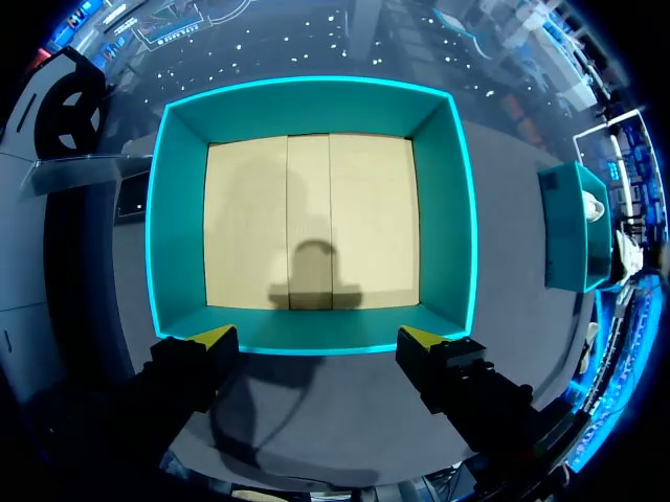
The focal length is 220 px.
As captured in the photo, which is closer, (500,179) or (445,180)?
(445,180)

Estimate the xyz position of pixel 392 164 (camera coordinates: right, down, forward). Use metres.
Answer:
(0.106, -0.140, 0.333)

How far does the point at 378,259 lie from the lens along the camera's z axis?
0.336 m

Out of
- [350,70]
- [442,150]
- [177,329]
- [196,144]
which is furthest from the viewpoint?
[350,70]

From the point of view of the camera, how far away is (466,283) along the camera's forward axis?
0.212 metres

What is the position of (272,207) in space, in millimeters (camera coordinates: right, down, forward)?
(-83, -65, 328)

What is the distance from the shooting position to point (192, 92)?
1.046 feet

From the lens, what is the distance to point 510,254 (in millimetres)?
350

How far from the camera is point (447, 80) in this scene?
0.337 meters

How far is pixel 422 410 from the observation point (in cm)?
34.9

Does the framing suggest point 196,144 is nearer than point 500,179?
Yes

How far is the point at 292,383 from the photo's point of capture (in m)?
0.339

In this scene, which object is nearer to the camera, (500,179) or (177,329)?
(177,329)

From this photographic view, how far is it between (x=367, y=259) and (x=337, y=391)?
0.244m

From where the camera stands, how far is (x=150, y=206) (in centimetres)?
19.3

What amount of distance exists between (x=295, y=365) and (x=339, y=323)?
14.1 centimetres

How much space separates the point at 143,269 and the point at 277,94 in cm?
39.2

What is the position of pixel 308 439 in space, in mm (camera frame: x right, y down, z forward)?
(-40, 403, 342)

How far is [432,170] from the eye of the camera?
0.280 m

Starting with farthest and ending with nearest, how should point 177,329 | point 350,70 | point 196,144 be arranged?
point 350,70 > point 196,144 > point 177,329

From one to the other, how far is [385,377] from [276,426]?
9.70 inches

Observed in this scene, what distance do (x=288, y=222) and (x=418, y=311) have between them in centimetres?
23.7

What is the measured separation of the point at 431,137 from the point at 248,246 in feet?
1.052
